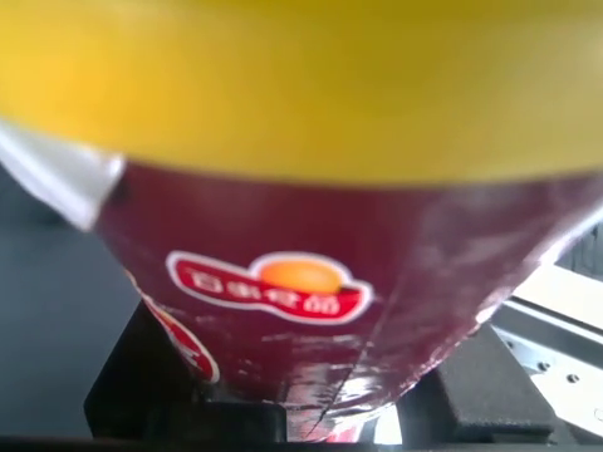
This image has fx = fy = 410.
measured depth of point (559, 350) = 47 centimetres
point (97, 357) camera depth = 24 centimetres
lens-to-point (5, 241) distance = 27 centimetres
